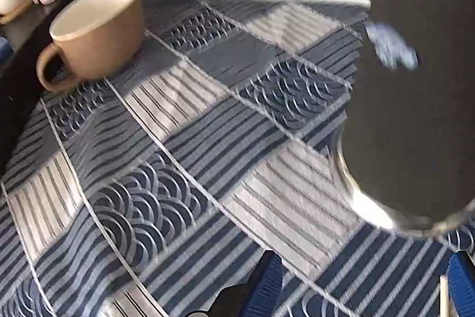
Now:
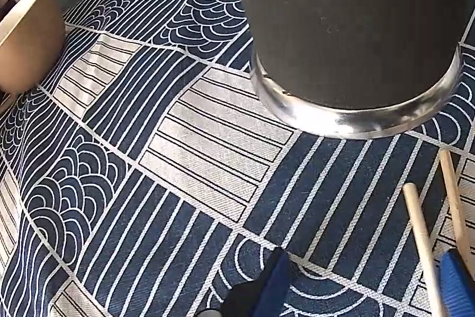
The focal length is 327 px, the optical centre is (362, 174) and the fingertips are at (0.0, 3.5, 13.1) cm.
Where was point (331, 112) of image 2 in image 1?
[386, 210]
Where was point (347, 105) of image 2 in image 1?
[400, 206]
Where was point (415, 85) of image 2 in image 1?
[455, 200]
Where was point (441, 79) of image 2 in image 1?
[471, 202]
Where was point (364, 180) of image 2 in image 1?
[405, 266]
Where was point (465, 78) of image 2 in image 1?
out of view
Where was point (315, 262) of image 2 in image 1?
out of view
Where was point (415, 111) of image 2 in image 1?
[445, 222]
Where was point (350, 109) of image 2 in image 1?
[400, 211]
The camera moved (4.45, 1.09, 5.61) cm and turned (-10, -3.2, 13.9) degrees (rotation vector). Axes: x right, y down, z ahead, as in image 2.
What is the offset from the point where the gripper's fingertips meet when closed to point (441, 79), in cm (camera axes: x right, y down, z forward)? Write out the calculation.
In image 1: (471, 202)
Lens distortion: small
With the camera's turn undone = (471, 202) rotated by (10, 3.2, -13.9) degrees = (489, 115)
Shift in x = 489 − 441 = 48 px
Pixels from centre = 489 − 362 = 127 px
Depth = (focal length × move right − pixels from centre × move ahead) / shift = (327 × 4.45 − 127 × 5.61) / 48 = (1455.15 − 712.47) / 48 = 742.68 / 48 = 15.5 cm
Right of the camera ≈ 4.0 cm
Down from the camera ≈ -4.8 cm
Offset = (right, down, depth) − fingertips = (4.0, -4.8, 15.5) − (0.0, 3.5, 13.1) = (4.0, -8.3, 2.4) cm
Between the fingers? no
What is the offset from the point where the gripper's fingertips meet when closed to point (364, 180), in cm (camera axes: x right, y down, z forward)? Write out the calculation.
In image 1: (405, 266)
Lens distortion: small
With the camera's turn undone = (405, 266) rotated by (10, 3.2, -13.9) degrees = (436, 193)
Shift in x = 436 − 364 = 72 px
Pixels from centre = 436 − 362 = 74 px
Depth = (focal length × move right − pixels from centre × move ahead) / shift = (327 × 4.45 − 74 × 5.61) / 72 = (1455.15 − 415.14) / 72 = 1040.01 / 72 = 14.4 cm
Right of the camera = (x − centre x) × depth / focal length = (364 − 362) × 14.4 / 327 = 0.1 cm
Down from the camera = (y − centre y) × depth / focal length = (180 − 174) × 14.4 / 327 = 0.3 cm
Offset = (right, down, depth) − fingertips = (0.1, 0.3, 14.4) − (0.0, 3.5, 13.1) = (0.1, -3.2, 1.3) cm
Between the fingers? no
